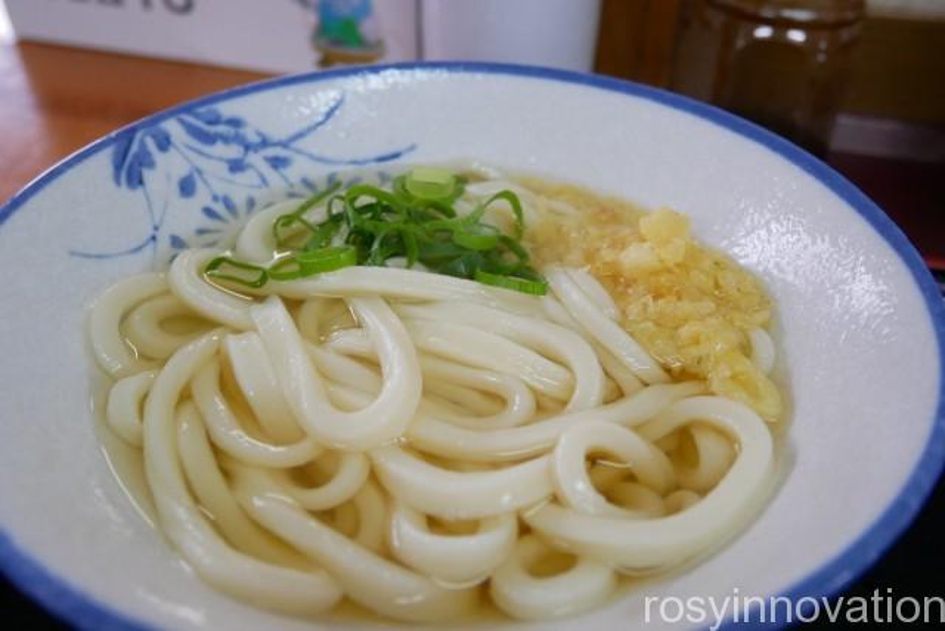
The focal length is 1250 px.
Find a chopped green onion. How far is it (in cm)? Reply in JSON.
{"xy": [394, 235], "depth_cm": 26.8}
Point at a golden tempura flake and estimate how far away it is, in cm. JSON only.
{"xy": [665, 288], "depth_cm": 25.8}
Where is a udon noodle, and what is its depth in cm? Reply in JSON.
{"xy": [427, 426], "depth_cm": 23.6}
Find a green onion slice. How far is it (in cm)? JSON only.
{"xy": [513, 282], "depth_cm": 26.0}
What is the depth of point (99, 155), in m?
0.263
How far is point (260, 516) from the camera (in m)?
0.224
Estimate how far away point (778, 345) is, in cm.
25.0
